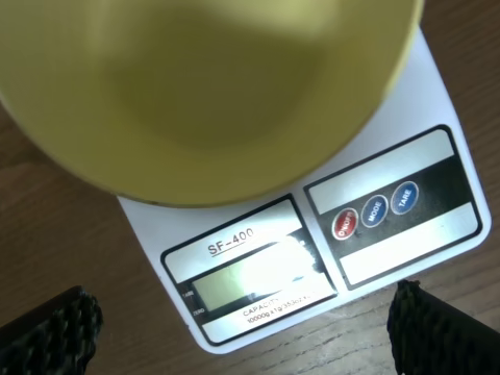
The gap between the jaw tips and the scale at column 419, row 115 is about 11.2cm.
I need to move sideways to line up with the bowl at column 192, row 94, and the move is 2.1cm to the left.
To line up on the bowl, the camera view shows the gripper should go up.
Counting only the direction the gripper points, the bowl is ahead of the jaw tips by 6.4cm.
